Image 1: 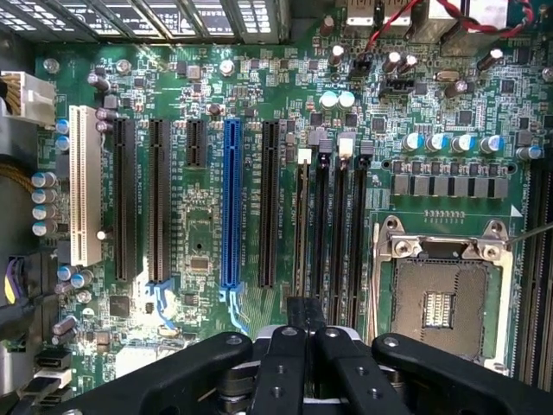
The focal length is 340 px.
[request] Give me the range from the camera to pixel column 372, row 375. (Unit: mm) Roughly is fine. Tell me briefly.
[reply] 83 millimeters.
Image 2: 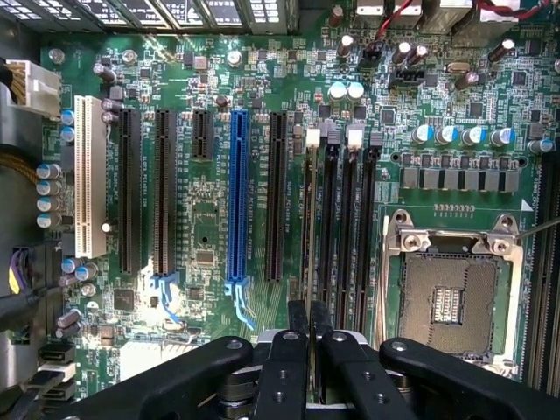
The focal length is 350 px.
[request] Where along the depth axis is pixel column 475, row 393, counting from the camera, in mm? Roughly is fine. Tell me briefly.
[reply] 80 millimeters or so.
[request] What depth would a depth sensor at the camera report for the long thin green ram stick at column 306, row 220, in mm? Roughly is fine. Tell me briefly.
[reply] Roughly 186 millimeters.
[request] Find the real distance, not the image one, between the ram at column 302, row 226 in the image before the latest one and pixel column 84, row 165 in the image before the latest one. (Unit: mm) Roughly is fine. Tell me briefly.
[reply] The distance is about 120 millimeters.
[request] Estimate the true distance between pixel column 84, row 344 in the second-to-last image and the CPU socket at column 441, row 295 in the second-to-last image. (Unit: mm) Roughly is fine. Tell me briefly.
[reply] Approximately 208 millimeters.
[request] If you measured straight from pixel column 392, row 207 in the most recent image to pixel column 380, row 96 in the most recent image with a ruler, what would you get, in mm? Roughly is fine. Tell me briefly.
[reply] About 59 millimeters, straight-line.
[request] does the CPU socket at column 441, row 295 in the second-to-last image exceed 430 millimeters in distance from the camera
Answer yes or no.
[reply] no
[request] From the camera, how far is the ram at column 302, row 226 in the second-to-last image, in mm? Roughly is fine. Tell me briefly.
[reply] About 184 millimeters.
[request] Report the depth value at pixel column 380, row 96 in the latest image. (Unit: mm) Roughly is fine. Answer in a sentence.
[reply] The camera is 181 millimeters from pixel column 380, row 96 in the latest image.
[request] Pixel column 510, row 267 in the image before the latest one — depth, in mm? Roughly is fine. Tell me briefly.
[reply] It's roughly 183 millimeters from the lens.
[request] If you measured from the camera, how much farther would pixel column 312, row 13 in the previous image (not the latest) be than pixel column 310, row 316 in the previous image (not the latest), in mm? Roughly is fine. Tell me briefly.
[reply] 41 millimeters farther.
